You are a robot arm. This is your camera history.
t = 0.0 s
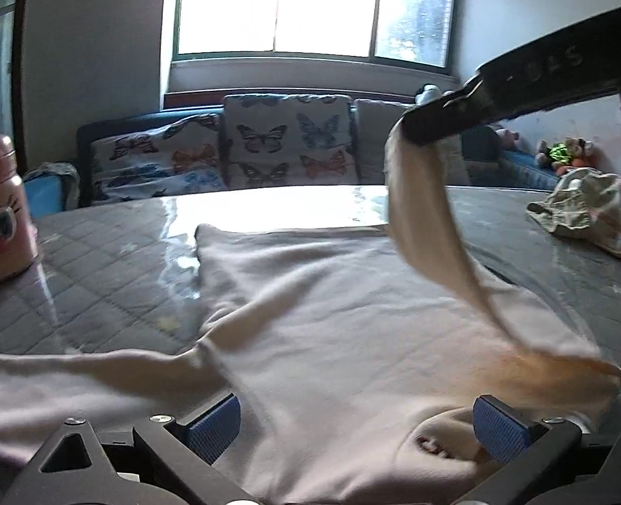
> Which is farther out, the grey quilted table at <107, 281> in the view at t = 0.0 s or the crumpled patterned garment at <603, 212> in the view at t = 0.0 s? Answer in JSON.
{"answer": "crumpled patterned garment"}
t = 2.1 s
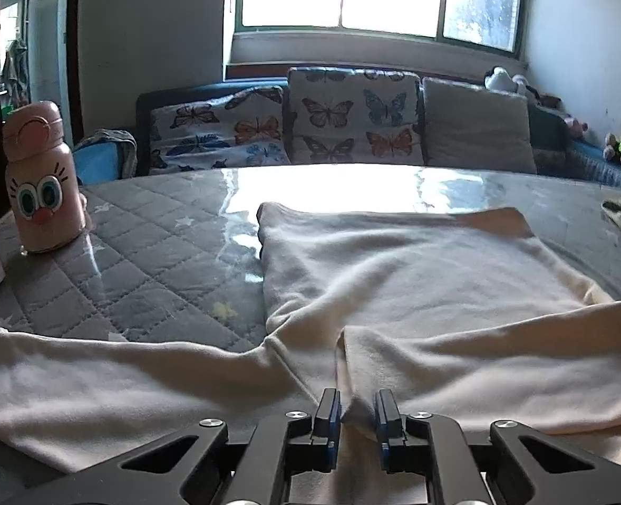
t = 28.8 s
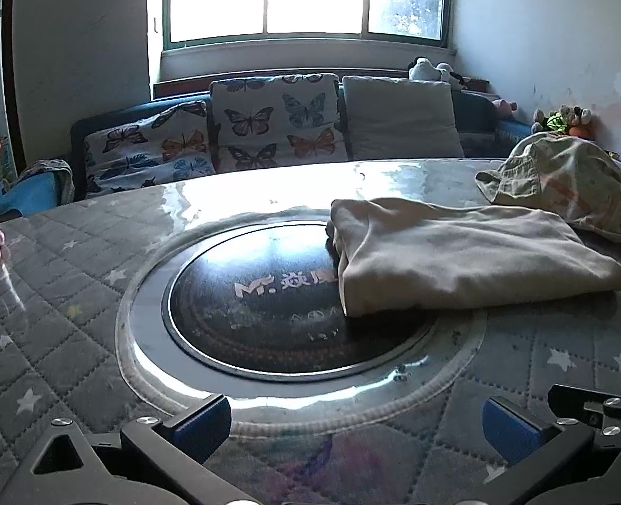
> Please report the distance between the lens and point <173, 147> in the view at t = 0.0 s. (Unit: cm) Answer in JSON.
{"answer_cm": 167}
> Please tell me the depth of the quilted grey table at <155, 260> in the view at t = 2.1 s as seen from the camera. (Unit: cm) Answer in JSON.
{"answer_cm": 33}
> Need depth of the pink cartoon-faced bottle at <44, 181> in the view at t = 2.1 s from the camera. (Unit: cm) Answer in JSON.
{"answer_cm": 32}
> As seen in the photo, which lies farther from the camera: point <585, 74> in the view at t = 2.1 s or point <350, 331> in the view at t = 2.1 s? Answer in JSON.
{"answer": "point <585, 74> in the view at t = 2.1 s"}
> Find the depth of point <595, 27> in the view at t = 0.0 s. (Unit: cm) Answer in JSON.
{"answer_cm": 8}
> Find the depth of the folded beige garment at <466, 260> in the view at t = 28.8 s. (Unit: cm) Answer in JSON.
{"answer_cm": 32}
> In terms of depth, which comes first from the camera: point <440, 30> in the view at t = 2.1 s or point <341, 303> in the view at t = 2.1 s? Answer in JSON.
{"answer": "point <341, 303> in the view at t = 2.1 s"}
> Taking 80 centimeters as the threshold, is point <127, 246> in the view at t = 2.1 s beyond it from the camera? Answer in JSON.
{"answer": false}
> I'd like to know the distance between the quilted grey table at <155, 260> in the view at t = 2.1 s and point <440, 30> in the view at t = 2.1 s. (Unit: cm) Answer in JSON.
{"answer_cm": 286}
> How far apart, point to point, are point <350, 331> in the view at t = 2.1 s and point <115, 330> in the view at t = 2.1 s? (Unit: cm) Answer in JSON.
{"answer_cm": 17}
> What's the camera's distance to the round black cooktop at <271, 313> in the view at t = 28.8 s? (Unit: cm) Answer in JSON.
{"answer_cm": 31}
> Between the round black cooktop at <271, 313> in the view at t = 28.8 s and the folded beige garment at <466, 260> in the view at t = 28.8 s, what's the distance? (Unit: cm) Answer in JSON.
{"answer_cm": 17}
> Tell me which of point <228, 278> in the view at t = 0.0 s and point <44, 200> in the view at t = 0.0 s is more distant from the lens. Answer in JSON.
{"answer": "point <44, 200> in the view at t = 0.0 s"}
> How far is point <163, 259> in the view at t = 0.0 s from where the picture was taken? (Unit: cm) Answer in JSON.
{"answer_cm": 39}
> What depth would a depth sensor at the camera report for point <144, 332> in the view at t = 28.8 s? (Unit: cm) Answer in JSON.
{"answer_cm": 29}
